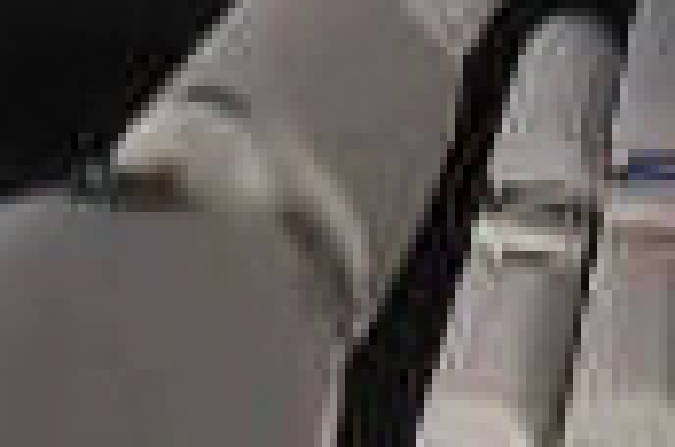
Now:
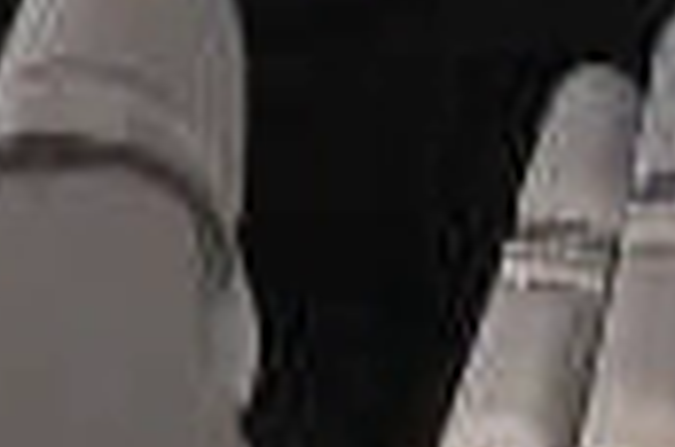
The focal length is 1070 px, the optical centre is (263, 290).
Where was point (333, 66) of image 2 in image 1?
out of view
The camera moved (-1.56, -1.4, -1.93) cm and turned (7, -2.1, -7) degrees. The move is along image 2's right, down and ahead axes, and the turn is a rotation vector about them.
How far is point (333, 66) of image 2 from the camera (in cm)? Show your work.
In image 1: out of view, so can't triangulate
Depth by eye ≈ 86.1 cm
